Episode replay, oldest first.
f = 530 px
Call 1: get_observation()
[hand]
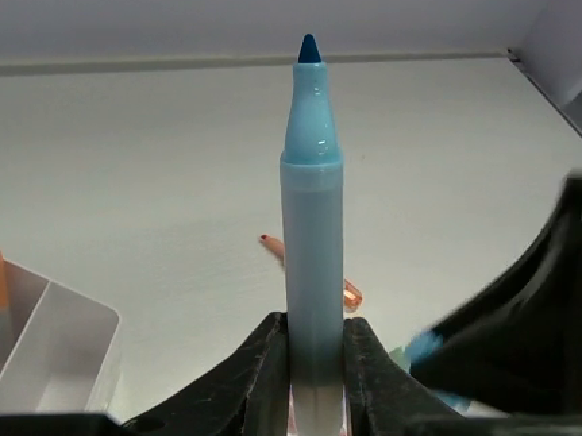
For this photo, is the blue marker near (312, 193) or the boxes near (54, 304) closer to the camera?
the blue marker
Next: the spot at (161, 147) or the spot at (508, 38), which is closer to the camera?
the spot at (161, 147)
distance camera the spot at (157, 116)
612 mm
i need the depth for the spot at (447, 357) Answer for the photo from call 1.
252 mm
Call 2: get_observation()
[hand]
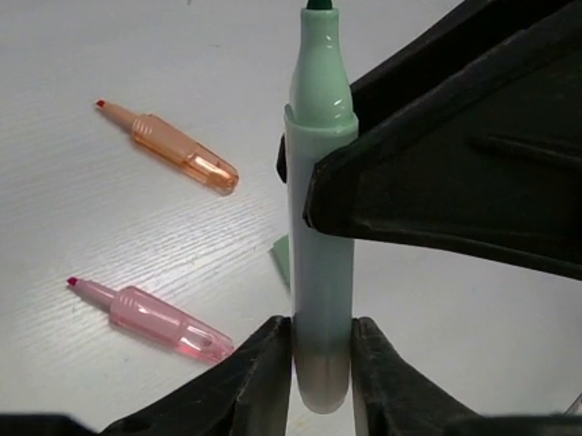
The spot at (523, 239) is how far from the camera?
113 mm
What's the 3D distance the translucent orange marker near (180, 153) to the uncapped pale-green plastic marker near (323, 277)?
319 mm
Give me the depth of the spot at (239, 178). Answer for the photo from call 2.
439 mm
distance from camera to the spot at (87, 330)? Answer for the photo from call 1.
388 mm
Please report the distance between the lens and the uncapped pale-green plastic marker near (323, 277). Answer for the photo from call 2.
121 mm
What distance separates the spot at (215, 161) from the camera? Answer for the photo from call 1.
590 mm
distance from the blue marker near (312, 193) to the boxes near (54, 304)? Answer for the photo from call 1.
302 mm
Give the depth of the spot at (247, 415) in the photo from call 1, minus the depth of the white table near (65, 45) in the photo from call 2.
-359 mm
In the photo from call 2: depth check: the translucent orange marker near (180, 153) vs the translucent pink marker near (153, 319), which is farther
the translucent orange marker
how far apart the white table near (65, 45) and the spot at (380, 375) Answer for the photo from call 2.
426 mm
